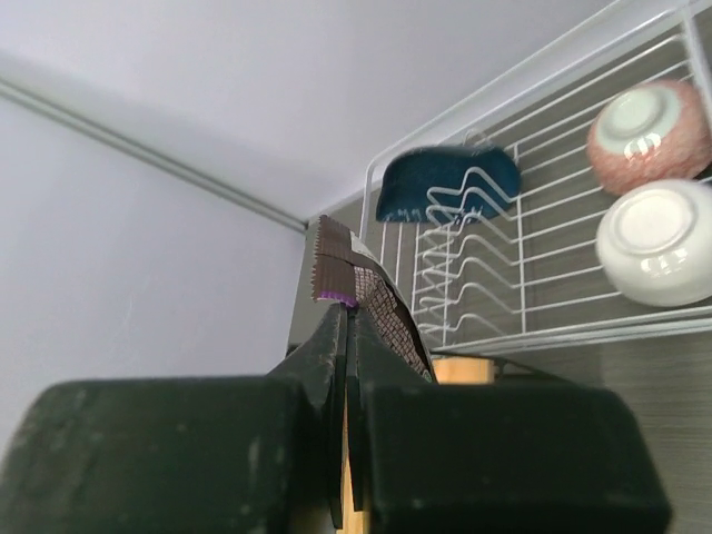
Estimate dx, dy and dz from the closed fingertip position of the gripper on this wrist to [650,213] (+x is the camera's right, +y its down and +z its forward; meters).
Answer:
(0.239, -0.061, 0.198)

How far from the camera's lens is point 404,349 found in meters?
0.160

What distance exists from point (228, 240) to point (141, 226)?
17.4cm

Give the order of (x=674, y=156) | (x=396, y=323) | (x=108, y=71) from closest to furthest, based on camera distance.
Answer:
(x=396, y=323) < (x=674, y=156) < (x=108, y=71)

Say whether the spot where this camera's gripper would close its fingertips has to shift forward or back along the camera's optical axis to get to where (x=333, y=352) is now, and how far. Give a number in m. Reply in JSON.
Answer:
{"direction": "back", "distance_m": 0.049}

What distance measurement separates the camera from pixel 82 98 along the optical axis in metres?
0.750

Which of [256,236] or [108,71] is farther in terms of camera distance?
[256,236]

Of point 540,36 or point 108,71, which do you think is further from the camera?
point 108,71

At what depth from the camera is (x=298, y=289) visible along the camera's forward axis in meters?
0.938

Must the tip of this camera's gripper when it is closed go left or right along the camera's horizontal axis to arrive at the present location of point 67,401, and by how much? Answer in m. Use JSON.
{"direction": "left", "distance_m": 0.020}

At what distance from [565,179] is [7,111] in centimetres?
87.6

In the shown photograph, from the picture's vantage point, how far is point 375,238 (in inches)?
30.58

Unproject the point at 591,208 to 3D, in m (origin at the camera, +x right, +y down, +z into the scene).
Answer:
(0.249, -0.062, 0.461)

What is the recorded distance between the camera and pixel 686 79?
0.431m

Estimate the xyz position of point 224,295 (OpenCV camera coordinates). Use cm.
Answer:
(-27.6, 6.0, 90.0)

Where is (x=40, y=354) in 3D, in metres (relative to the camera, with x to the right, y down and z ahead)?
(-0.504, 0.140, 0.685)

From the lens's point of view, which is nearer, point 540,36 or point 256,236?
point 540,36

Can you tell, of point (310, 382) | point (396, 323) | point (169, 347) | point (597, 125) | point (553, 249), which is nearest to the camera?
point (310, 382)

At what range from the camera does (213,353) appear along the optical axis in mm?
858

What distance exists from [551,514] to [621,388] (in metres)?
0.435

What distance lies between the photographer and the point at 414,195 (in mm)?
572

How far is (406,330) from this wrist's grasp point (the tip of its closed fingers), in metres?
0.026

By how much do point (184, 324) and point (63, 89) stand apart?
45.7cm

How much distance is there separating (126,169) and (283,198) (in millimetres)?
315

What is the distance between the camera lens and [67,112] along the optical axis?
2.529 ft

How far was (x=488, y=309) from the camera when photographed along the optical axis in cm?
52.9
